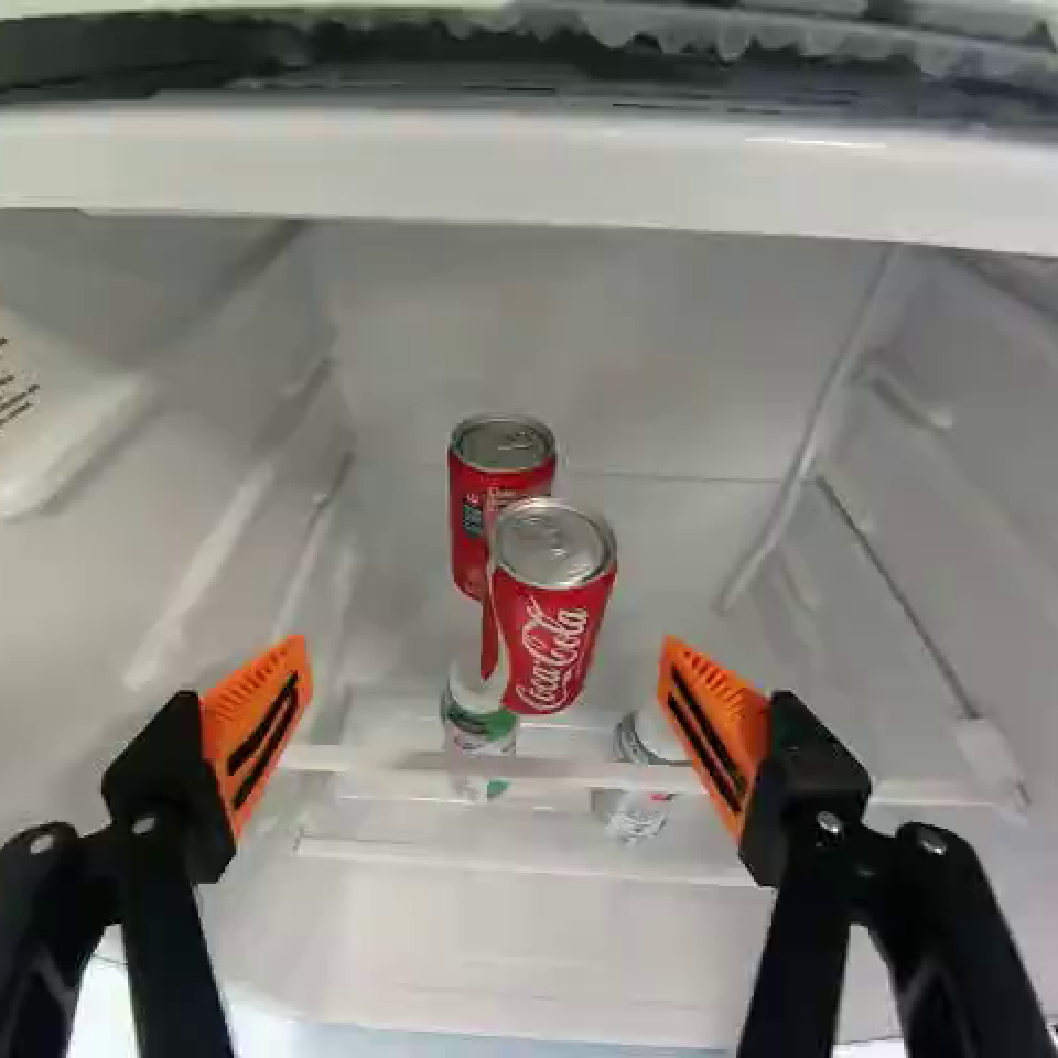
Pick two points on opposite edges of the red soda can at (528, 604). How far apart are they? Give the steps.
Real span ~ 5.0 cm
Opposite edges: (486, 601), (602, 612)
Apparent span = sqrt((602 - 486)**2 + (612 - 601)**2) = 117 px
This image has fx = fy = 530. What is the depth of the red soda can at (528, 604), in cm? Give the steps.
Distance = focal length * real span / apparent span = 530 * 5.0 / 117 = 22.6 cm
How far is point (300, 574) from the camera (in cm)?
34.7
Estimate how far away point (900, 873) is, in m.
0.10
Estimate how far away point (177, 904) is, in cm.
9.5
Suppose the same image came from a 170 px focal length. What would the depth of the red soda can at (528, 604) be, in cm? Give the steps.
Distance = focal length * real span / apparent span = 170 * 5.0 / 117 = 7.3 cm
